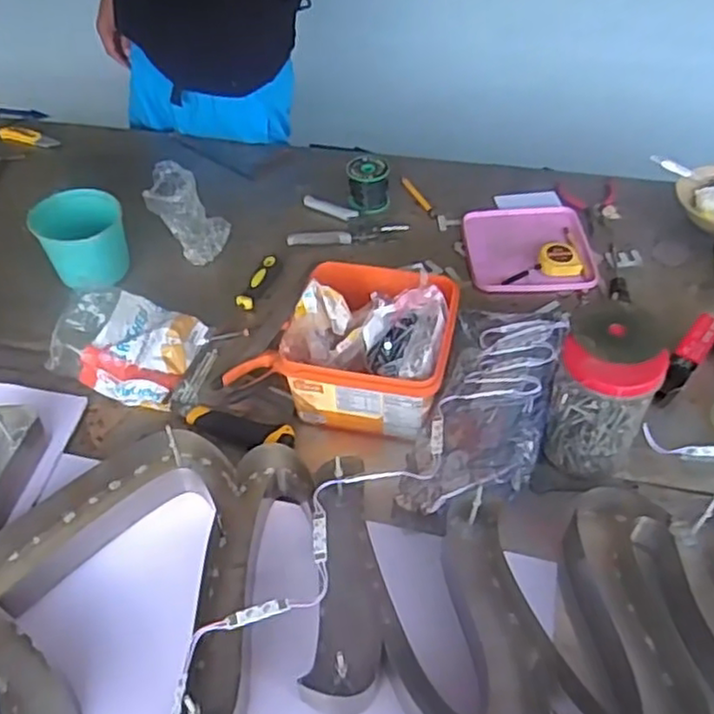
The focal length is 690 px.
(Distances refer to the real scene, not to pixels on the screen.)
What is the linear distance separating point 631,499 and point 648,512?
2.2 cm

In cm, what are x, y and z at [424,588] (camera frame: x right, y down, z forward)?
(6.8, 23.5, 69.7)

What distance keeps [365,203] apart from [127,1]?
1.838 feet

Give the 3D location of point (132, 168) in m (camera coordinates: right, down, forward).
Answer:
(-0.411, -0.346, 1.257)

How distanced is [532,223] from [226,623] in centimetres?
75.7

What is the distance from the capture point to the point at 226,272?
1046 mm

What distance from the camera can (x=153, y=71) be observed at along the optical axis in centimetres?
131.3

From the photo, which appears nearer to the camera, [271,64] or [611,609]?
[611,609]

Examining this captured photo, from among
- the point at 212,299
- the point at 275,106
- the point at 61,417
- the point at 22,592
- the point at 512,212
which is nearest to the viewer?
the point at 22,592

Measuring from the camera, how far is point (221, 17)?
1115 mm

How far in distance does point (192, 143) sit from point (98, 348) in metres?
0.602

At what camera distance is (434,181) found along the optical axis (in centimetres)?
123.6

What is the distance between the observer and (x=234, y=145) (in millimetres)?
1345

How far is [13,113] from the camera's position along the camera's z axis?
245.8cm

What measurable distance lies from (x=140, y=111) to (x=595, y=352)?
3.600ft

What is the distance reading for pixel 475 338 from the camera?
91.8cm

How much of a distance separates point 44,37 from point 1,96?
270 millimetres

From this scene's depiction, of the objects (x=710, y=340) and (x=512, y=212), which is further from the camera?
(x=512, y=212)

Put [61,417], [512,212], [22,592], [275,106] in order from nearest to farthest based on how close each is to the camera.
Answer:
[22,592], [61,417], [512,212], [275,106]

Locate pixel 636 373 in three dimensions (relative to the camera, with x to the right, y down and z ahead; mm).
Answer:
(284, 16, 698)

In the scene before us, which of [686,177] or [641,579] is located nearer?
[641,579]

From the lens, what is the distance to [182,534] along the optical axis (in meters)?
0.796

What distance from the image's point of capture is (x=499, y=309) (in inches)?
37.99
